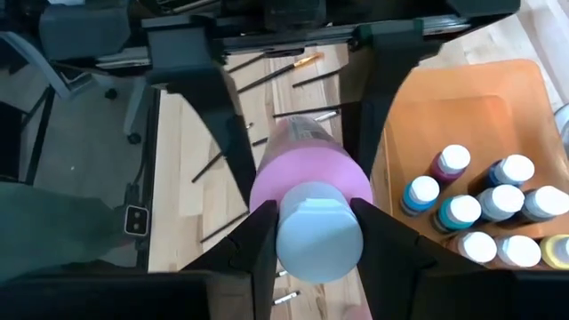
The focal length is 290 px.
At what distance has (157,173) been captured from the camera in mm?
506

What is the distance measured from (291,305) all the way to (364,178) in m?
0.328

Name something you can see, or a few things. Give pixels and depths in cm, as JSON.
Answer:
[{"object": "orange tray", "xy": [444, 106], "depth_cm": 42.4}]

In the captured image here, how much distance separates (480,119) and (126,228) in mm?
536

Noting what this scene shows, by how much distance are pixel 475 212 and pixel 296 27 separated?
25.7cm

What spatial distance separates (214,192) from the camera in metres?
0.466

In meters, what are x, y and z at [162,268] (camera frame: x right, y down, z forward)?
(-0.199, 0.166, 0.444)

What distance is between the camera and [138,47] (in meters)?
0.109

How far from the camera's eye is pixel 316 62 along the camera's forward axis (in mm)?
504

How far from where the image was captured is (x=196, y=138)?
0.511m

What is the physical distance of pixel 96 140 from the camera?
173.8cm

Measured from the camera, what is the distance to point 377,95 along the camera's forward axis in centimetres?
12.8

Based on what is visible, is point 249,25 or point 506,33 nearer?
point 249,25

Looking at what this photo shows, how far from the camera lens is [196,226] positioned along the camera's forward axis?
45.3 cm

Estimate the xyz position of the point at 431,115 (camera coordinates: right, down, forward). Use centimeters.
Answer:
(20.7, -6.7, 42.4)

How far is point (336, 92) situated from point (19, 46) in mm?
1282

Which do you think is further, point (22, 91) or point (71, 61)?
point (22, 91)

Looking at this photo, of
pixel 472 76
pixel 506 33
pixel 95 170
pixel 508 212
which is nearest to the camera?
pixel 508 212
